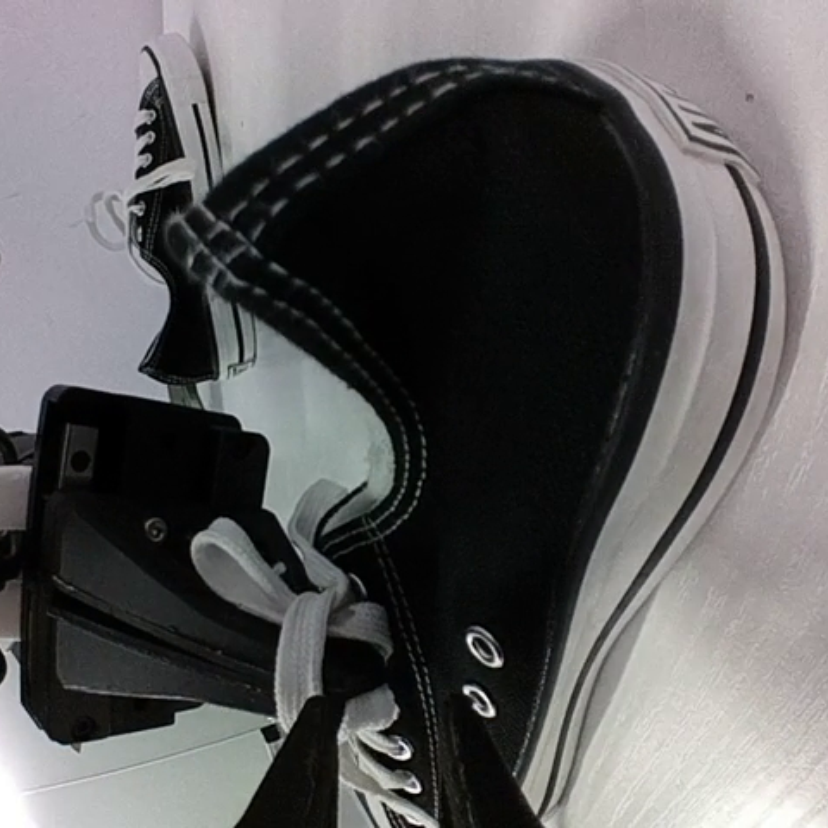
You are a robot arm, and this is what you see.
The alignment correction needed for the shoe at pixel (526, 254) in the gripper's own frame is 13 mm right and 76 mm up.
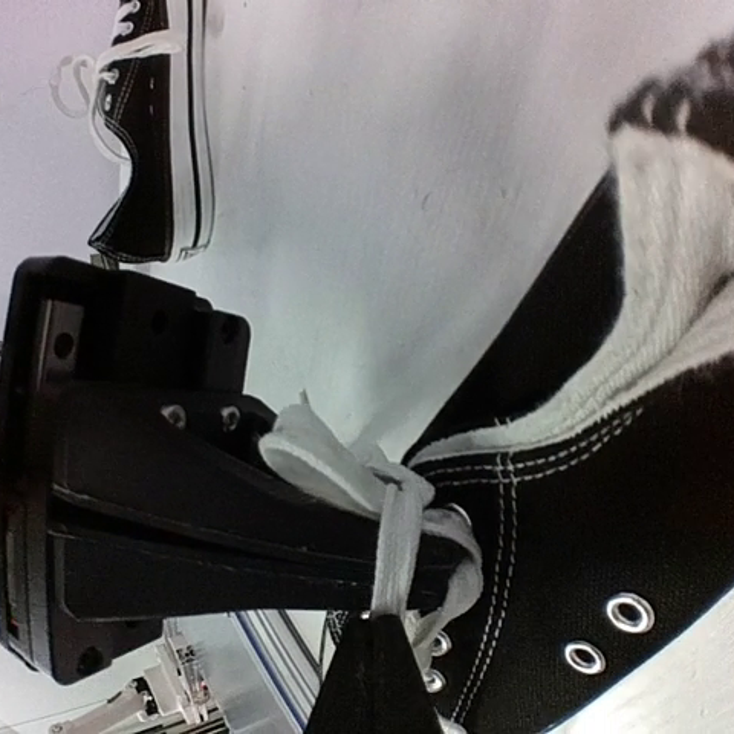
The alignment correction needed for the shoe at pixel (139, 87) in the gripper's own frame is 140 mm left and 119 mm up.
